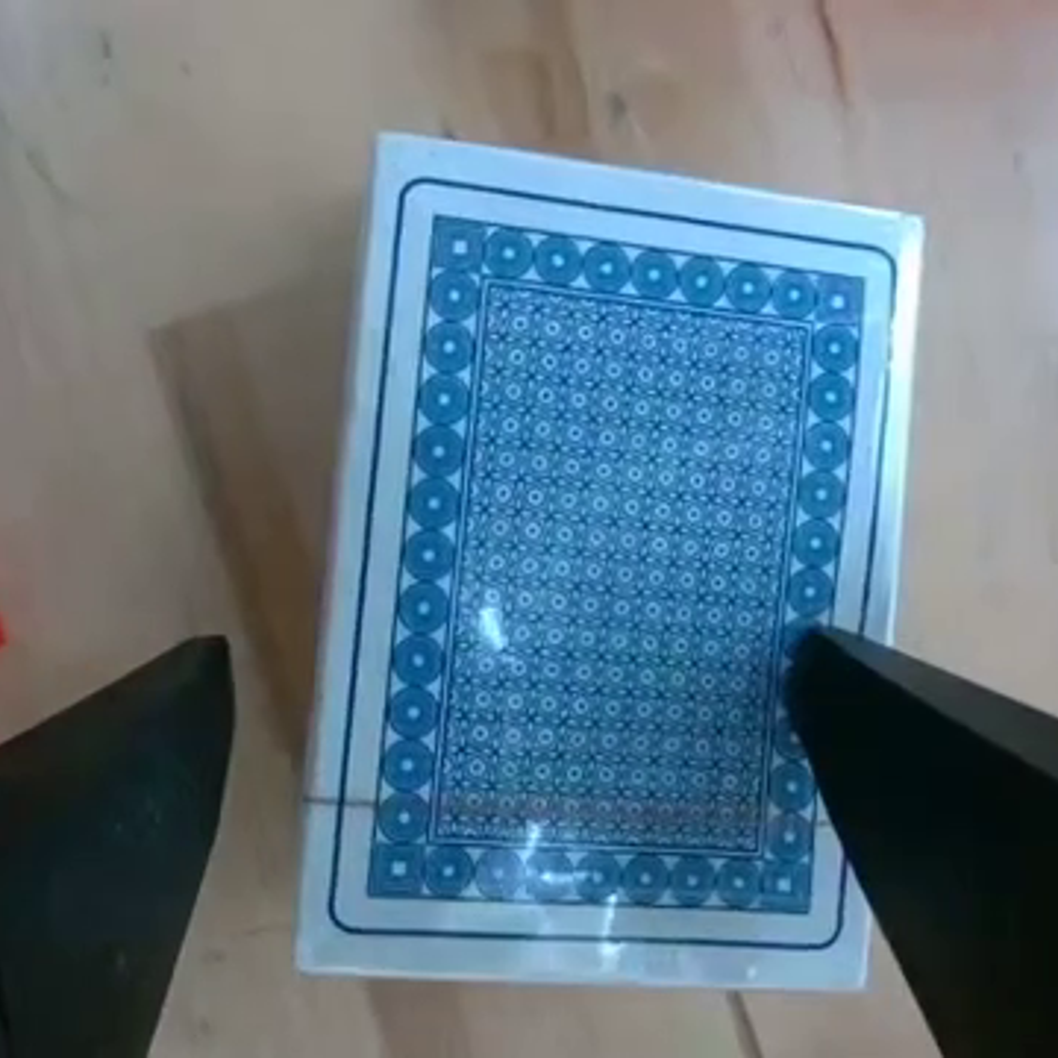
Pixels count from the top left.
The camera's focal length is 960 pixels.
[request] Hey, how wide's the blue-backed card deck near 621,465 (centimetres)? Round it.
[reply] 6
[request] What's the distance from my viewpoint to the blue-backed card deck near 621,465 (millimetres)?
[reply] 103
